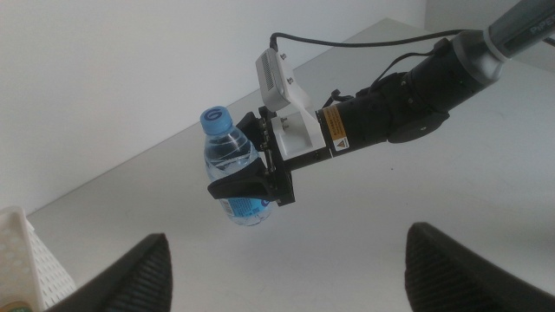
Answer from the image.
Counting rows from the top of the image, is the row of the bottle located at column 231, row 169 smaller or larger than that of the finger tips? Smaller.
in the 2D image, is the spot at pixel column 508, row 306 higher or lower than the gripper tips Lower.
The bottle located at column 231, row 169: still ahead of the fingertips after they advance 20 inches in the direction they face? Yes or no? No.
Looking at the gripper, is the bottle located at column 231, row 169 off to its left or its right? Left.
